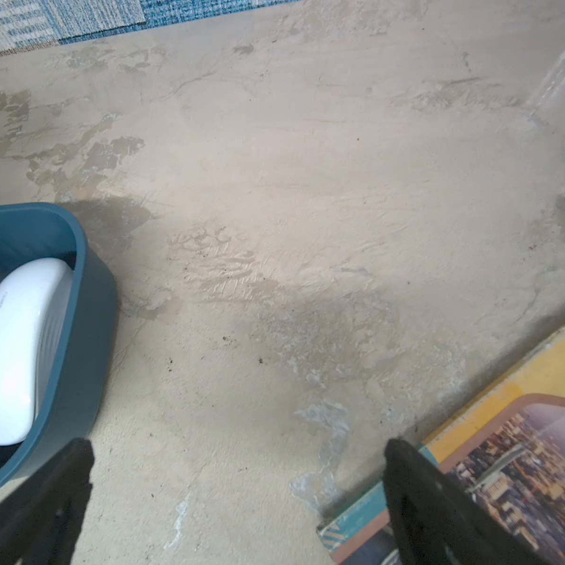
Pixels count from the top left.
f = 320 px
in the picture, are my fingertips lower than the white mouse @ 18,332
Yes
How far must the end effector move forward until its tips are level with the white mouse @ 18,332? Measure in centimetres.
Around 9.2 cm
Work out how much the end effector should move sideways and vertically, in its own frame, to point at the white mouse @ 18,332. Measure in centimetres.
Left 13.2 cm, down 2.3 cm
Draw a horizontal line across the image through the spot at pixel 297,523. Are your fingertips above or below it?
Above
